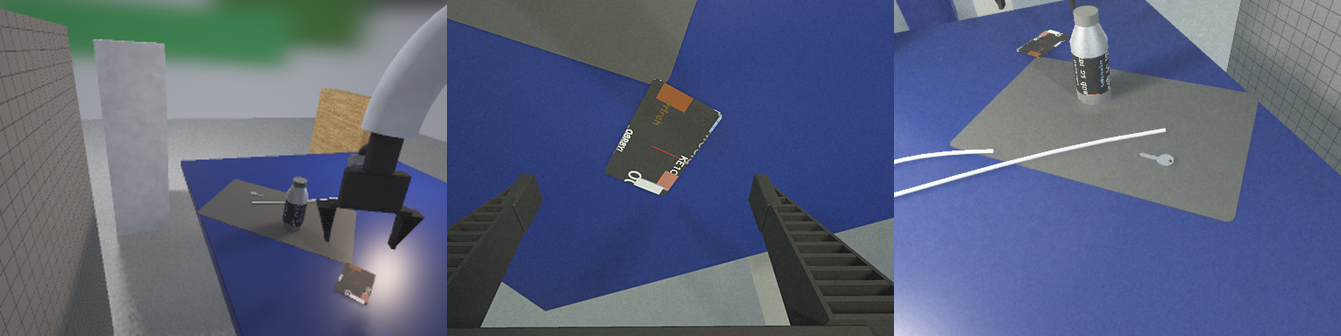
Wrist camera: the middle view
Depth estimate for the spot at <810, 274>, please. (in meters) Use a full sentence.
The spot at <810, 274> sits 0.087 meters from the camera.
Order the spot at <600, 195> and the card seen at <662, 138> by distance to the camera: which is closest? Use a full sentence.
Measured from the camera, the closer of the spot at <600, 195> and the card seen at <662, 138> is the card seen at <662, 138>.
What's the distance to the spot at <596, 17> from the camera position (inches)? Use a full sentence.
The z-distance from the camera to the spot at <596, 17> is 6.1 inches.
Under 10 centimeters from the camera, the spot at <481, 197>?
no
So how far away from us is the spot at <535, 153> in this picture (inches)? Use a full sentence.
The distance between the lens and the spot at <535, 153> is 8.3 inches.
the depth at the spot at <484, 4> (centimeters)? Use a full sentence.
The camera sees the spot at <484, 4> at a depth of 15.0 centimeters.
